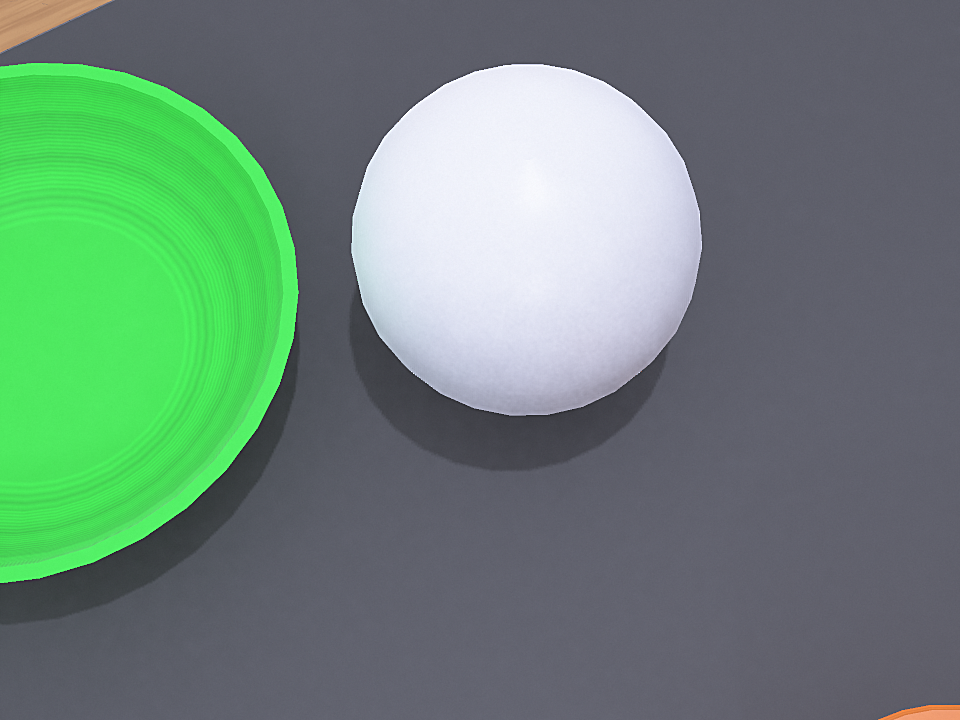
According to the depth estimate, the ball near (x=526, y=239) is 26.1cm from the camera.
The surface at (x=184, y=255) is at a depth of 32.7cm.
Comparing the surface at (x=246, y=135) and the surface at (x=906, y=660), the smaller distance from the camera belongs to the surface at (x=906, y=660).
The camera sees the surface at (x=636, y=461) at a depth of 31.2cm.
